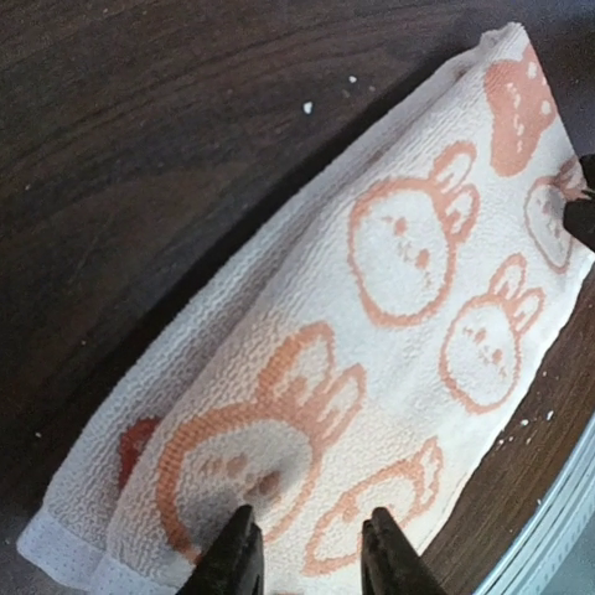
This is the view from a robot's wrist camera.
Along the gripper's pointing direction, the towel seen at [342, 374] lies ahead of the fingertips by 33 millimetres.
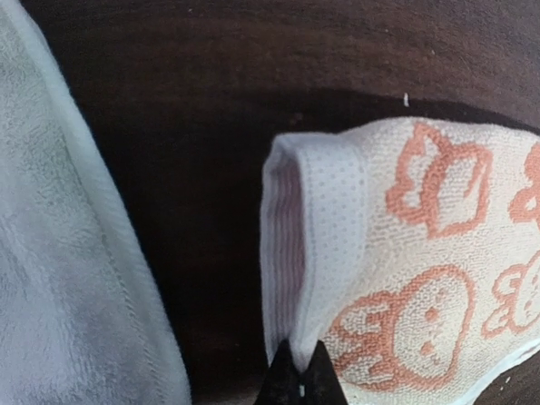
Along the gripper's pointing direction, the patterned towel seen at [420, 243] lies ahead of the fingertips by 20 millimetres.
